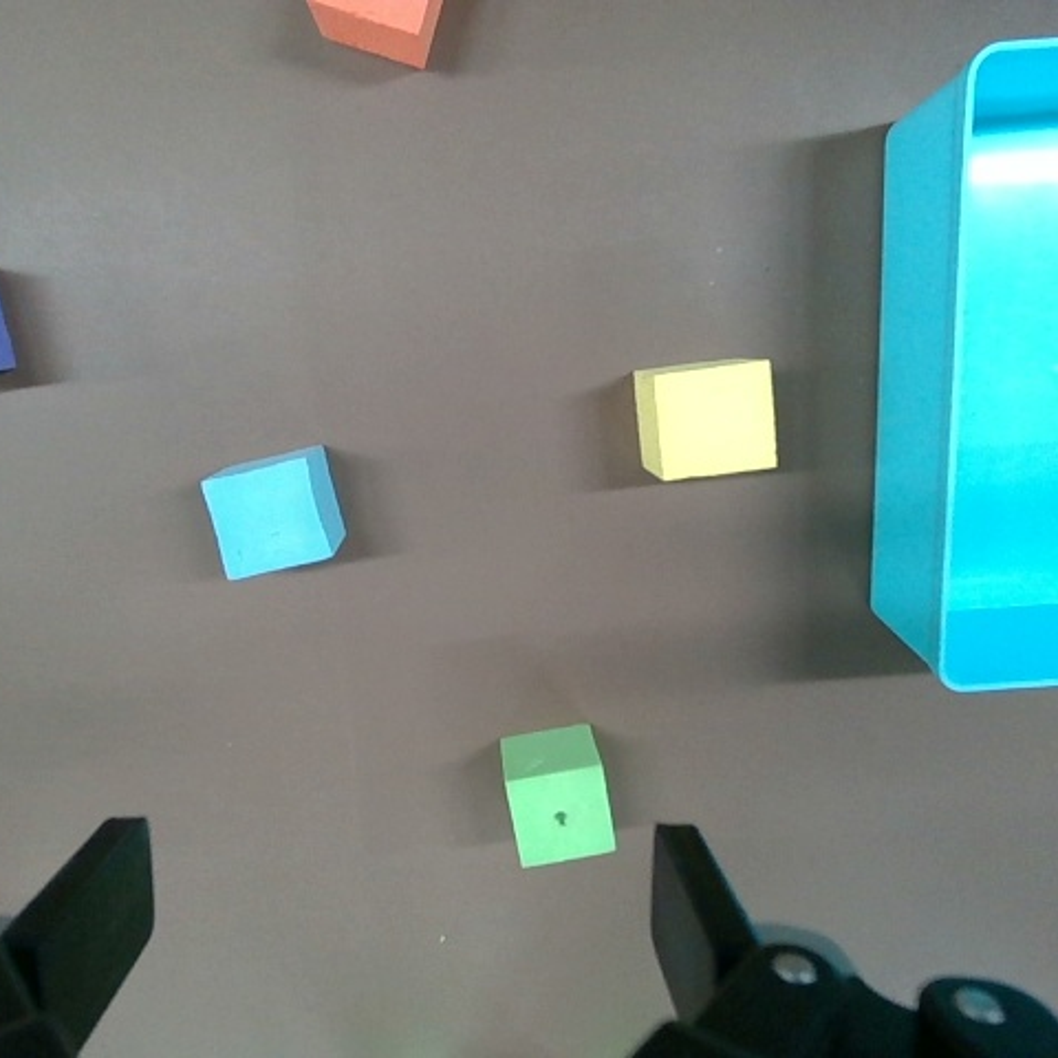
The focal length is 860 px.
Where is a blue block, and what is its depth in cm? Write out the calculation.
Location: (276, 516)
Endpoints: (261, 459), (288, 568)
Span in the image = √((288 − 261)² + (568 − 459)²) = 112 px
True span ≈ 6.3 cm
Depth = focal length × true span / span in the image = 860 × 6.3 / 112 = 48.4 cm
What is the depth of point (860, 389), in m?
0.529
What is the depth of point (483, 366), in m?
0.526
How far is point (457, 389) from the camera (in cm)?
52.8
